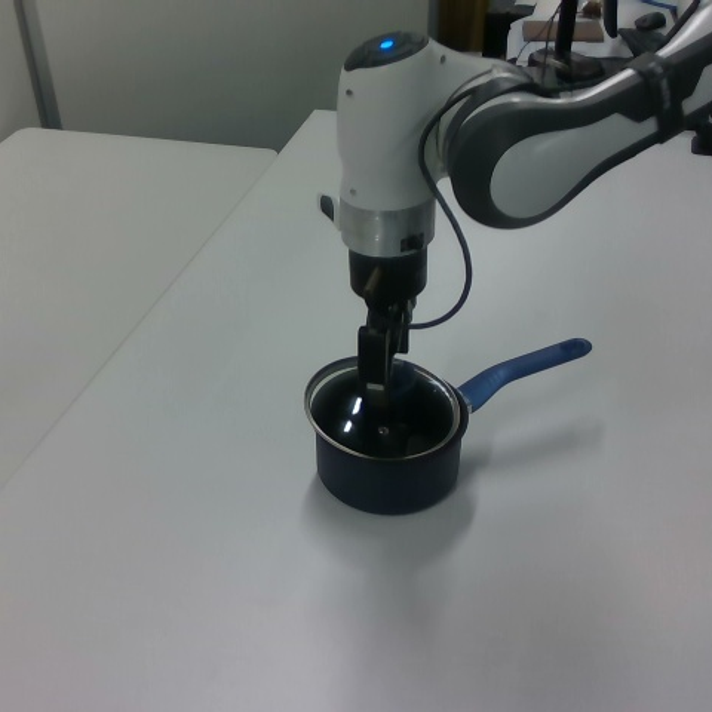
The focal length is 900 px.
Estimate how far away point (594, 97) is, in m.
0.681
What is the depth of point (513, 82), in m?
0.734
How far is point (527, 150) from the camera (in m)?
0.673
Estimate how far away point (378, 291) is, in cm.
84.4
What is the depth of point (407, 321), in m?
0.947
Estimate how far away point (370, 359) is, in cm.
85.2
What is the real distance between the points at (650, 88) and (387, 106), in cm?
19.6
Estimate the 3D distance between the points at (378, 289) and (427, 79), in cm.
19.8
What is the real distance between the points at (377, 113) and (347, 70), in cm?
4.5
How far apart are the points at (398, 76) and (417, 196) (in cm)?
11.0
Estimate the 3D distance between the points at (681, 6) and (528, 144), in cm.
19.5
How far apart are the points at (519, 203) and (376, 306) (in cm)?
19.8
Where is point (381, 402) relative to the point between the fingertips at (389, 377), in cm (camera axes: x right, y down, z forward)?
-1.5, 2.4, -5.1
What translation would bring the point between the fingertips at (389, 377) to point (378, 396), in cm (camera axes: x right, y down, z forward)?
-1.8, 1.8, -5.4
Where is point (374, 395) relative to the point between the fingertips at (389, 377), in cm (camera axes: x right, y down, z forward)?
-2.2, 1.6, -5.3
